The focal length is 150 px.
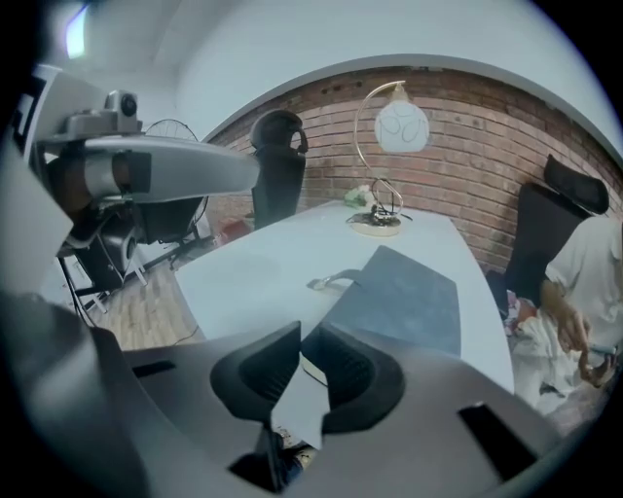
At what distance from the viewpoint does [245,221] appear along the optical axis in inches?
50.76

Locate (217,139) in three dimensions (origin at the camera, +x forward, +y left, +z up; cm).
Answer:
(109.8, 97.6, 111.1)

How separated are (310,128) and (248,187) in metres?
0.89

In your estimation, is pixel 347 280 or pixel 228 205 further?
pixel 228 205

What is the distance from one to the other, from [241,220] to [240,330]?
1.37m

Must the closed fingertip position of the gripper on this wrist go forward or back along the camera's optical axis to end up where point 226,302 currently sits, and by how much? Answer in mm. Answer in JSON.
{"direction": "forward", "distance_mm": 93}

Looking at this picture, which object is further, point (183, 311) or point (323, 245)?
point (323, 245)

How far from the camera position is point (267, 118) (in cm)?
40.3

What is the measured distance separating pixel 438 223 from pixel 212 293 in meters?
0.72

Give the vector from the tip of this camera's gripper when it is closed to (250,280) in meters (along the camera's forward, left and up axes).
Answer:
(0.139, 0.108, -0.001)

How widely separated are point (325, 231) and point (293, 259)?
0.15m

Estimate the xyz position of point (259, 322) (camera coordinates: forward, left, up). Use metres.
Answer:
(0.172, 0.072, -0.094)

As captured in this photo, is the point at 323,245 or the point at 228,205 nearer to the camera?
the point at 323,245

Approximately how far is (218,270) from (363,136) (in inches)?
31.75

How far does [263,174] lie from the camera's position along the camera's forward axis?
1.380 ft

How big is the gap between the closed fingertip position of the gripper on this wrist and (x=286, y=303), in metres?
0.10

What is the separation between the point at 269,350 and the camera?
0.07 metres

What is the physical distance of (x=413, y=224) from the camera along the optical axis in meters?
0.45

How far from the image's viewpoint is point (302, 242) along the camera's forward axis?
0.36 metres

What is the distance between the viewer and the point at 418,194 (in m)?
0.58

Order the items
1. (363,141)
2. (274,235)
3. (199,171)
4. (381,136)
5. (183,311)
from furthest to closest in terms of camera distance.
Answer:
(363,141)
(274,235)
(381,136)
(183,311)
(199,171)

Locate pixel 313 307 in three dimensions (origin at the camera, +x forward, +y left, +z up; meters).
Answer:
(0.192, 0.001, -0.079)

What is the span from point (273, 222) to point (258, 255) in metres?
0.29

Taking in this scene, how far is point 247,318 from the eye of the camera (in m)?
0.18

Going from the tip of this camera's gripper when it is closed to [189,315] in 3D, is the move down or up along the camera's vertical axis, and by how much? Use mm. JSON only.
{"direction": "down", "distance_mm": 54}

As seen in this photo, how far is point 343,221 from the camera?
0.49 meters

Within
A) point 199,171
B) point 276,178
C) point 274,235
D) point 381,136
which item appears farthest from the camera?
point 276,178
